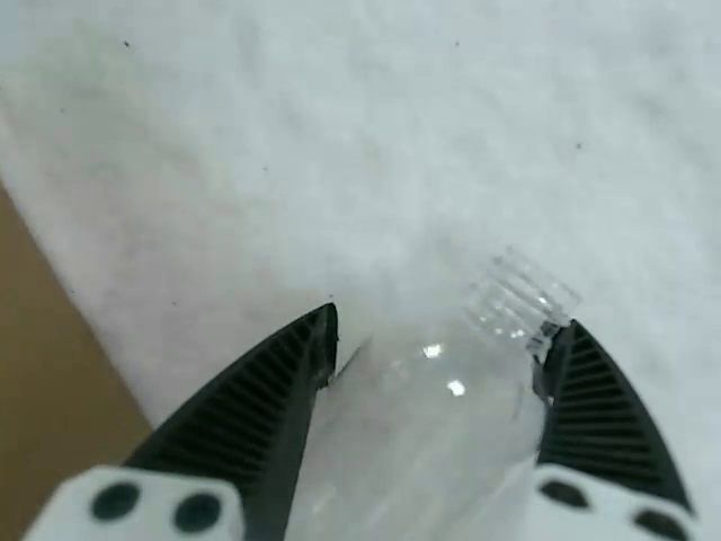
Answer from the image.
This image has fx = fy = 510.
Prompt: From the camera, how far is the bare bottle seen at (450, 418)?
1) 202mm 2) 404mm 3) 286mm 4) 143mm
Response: 4)

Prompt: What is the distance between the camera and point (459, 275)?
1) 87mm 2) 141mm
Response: 2)

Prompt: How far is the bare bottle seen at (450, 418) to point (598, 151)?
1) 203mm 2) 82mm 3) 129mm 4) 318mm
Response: 2)

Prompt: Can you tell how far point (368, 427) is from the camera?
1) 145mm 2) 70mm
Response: 1)

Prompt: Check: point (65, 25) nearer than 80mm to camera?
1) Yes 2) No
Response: 2)

